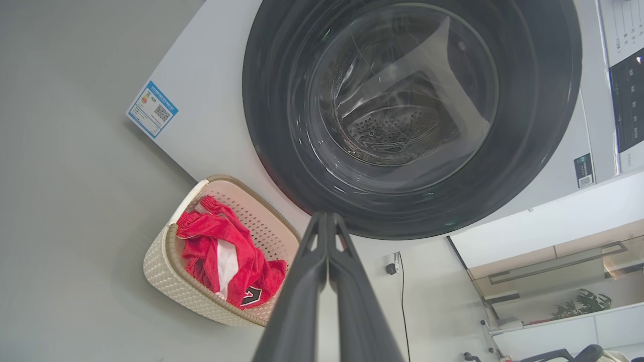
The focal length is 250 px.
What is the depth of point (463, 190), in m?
0.38
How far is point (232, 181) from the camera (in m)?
0.44
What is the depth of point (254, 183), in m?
0.47
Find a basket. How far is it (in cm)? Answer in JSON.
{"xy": [166, 276], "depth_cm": 30.5}
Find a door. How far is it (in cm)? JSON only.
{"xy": [282, 150], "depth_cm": 39.2}
